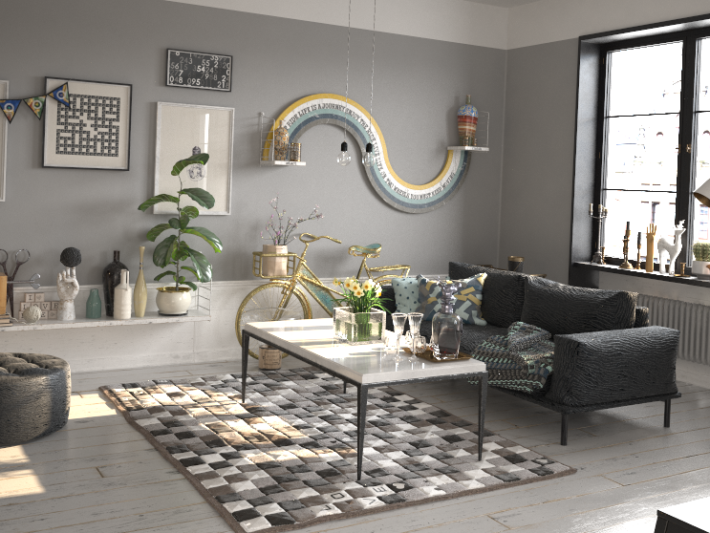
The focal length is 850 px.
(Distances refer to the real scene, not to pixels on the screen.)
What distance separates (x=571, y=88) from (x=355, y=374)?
12.6ft

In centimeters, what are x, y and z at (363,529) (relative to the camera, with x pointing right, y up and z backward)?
(4, -105, -349)

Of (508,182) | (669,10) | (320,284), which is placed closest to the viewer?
(669,10)

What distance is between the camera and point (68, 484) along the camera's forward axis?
12.7ft

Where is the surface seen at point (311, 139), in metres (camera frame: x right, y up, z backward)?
(-0.35, 1.00, -6.64)

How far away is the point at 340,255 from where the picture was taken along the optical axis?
22.6 feet

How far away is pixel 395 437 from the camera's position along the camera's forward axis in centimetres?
465

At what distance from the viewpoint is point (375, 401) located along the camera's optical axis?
5.34 metres

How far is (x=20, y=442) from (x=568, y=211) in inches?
174

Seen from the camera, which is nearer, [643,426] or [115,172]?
[643,426]

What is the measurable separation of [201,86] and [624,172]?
43508mm

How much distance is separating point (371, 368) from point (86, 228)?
2761mm

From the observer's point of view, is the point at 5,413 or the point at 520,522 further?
the point at 5,413

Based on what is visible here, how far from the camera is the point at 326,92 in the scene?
6654 mm

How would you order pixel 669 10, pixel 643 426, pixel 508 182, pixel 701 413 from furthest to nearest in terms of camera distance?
pixel 508 182 > pixel 669 10 > pixel 701 413 > pixel 643 426

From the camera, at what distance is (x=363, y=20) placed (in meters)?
6.74

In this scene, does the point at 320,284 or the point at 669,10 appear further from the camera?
the point at 320,284

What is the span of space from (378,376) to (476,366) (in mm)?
563

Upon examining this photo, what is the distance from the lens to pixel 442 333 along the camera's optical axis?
4253 mm

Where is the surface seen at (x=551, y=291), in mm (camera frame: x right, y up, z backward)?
(1282, -164, -5498)

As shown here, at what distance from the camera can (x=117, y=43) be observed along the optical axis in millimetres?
5832

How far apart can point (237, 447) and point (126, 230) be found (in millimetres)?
2255

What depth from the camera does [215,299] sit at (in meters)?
6.40
